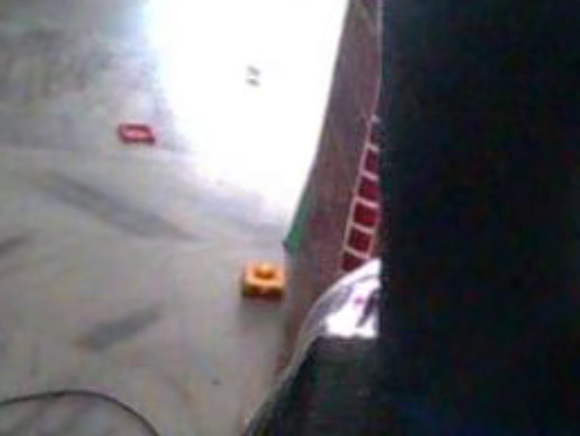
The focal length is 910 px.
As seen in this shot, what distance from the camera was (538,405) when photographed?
0.059 metres

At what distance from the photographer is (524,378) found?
5.9cm

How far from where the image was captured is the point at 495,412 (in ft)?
0.199

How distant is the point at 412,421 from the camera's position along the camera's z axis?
6.5 cm

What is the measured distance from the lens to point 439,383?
0.063m

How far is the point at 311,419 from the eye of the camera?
6.6 cm

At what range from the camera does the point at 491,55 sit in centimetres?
5.8
